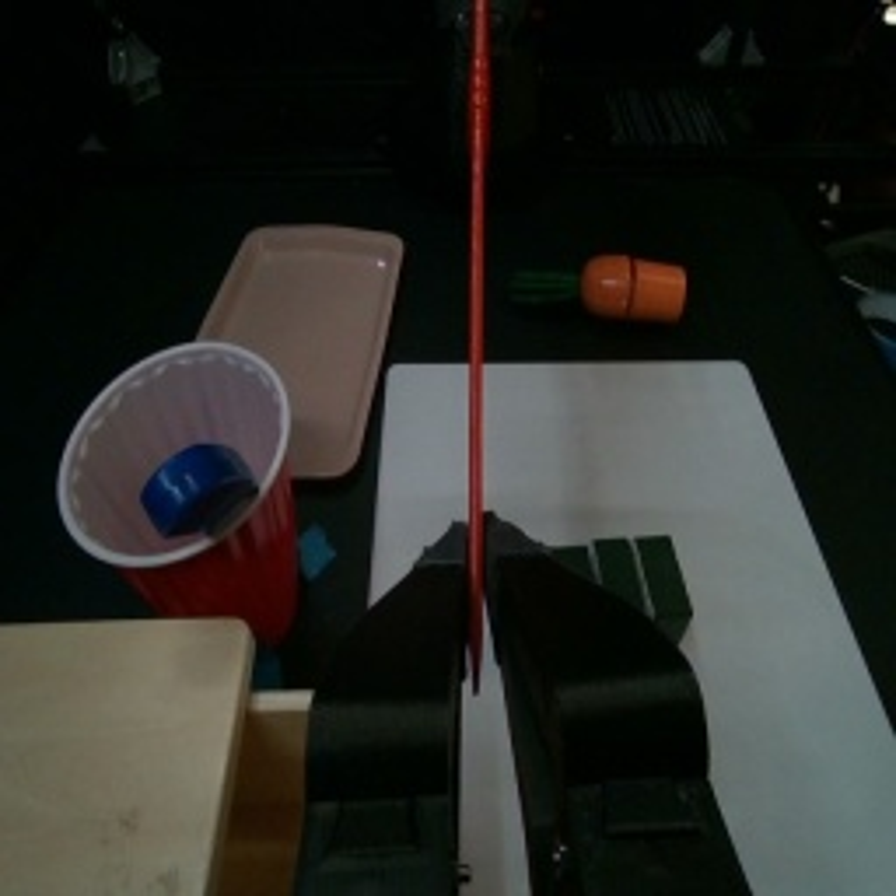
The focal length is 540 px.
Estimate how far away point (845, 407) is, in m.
0.361
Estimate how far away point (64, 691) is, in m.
0.201
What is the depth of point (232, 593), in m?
0.243
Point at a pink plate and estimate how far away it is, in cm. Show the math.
Pixel: (309, 316)
Edge pixels: (203, 325), (381, 364)
Apparent span = sqrt((381 - 203)**2 + (364 - 325)**2) = 182 px
Real span ~ 13.9 cm
Depth = focal length * real span / apparent span = 540 * 13.9 / 182 = 41.2 cm
